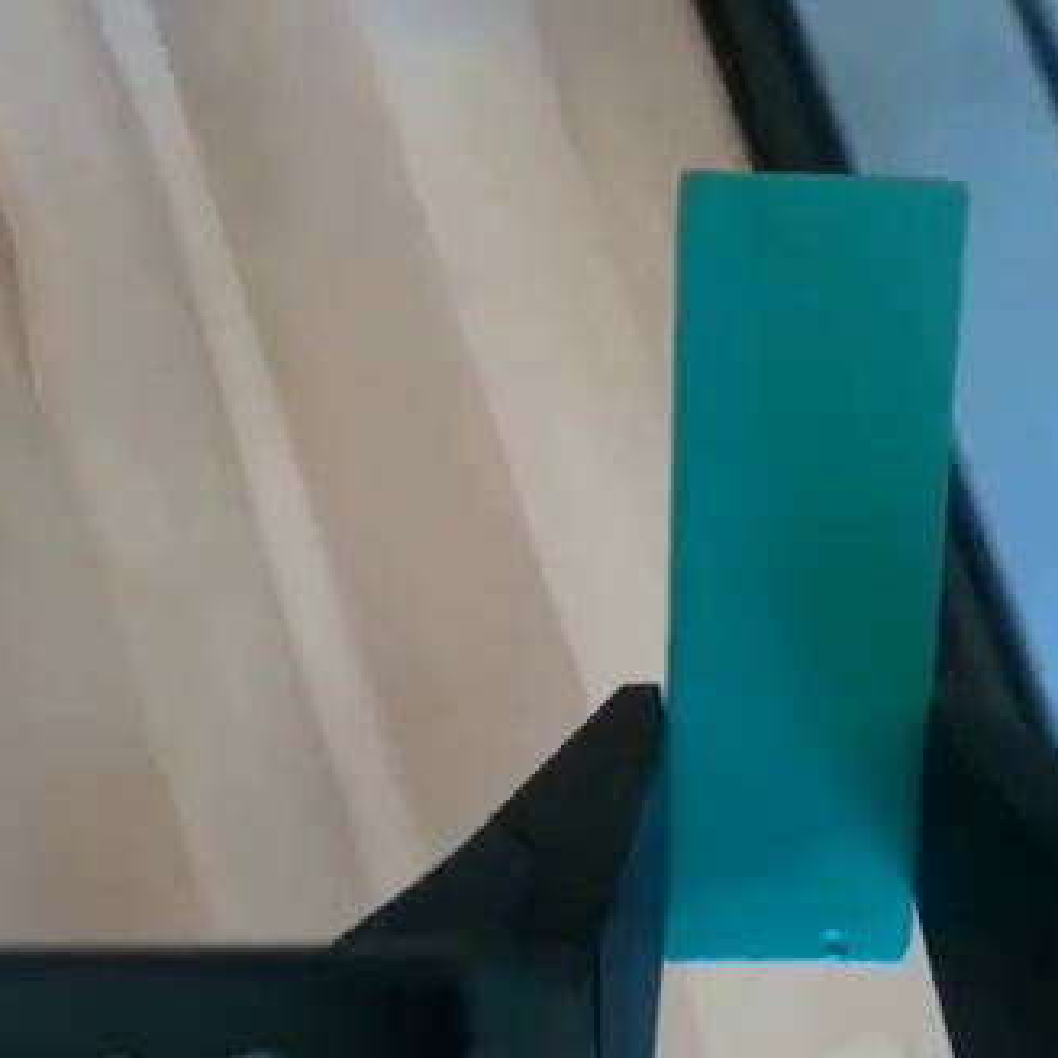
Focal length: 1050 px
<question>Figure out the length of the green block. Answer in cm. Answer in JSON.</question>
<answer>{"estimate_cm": 7.2}</answer>
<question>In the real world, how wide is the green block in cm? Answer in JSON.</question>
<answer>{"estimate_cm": 2.4}</answer>
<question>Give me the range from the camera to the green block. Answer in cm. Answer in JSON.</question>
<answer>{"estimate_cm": 9.3}</answer>
